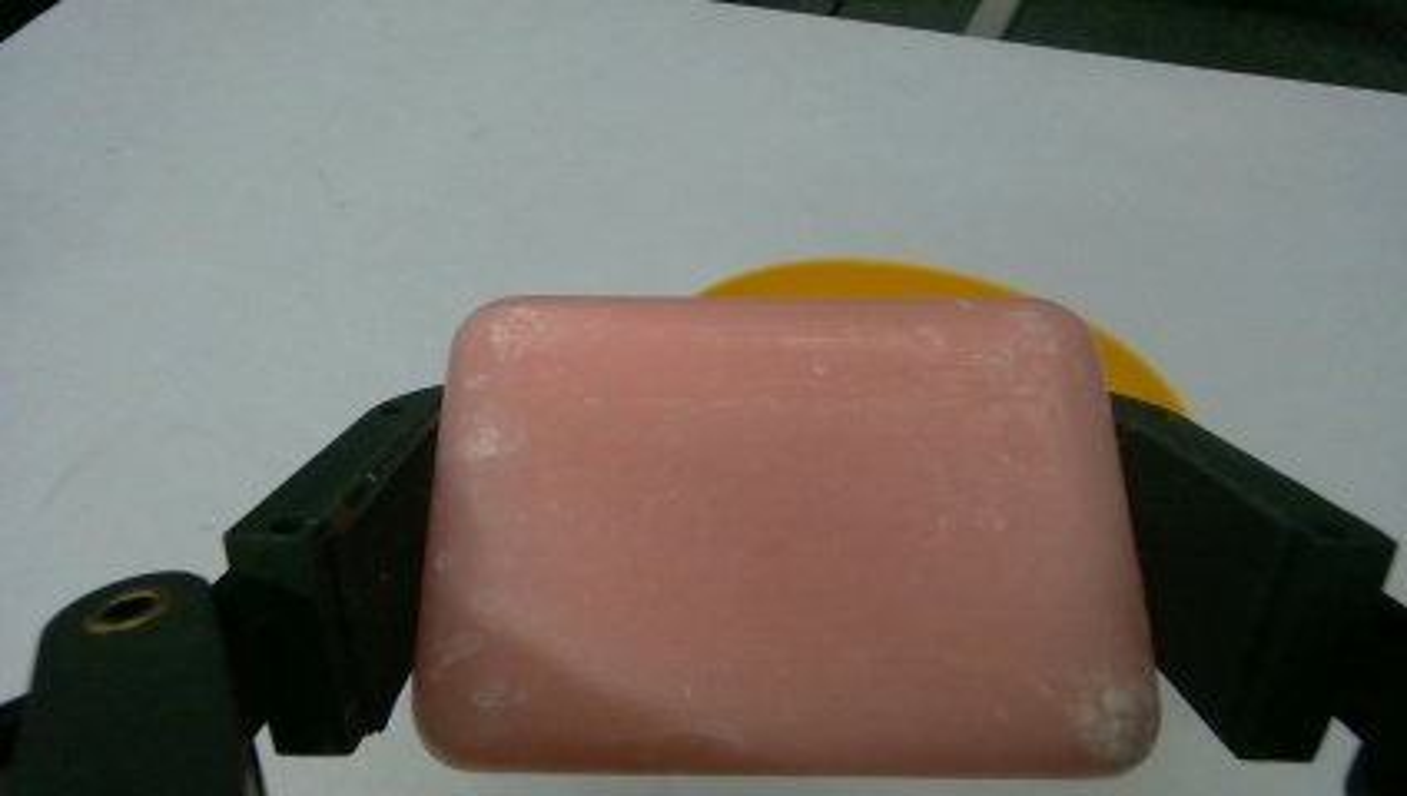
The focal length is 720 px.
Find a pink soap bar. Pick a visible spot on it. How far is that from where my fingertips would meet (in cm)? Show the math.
Where the fingertips would meet: pixel (759, 439), depth: about 11.2 cm
Pink soap bar: pixel (784, 568), depth: about 7.2 cm
Ahead = object depth - fingertip depth = 7.2 - 11.2 = -4.0 cm
Right of the fingertips: about -0.1 cm
Down from the fingertips: about 1.1 cm
Distance = sqrt(ahead^2 + right^2 + down^2) = sqrt((-4.0)^2 + (-0.1)^2 + 1.1^2) = 4.1 cm
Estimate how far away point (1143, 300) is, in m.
0.24
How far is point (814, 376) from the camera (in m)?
0.08
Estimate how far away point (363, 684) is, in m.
0.07
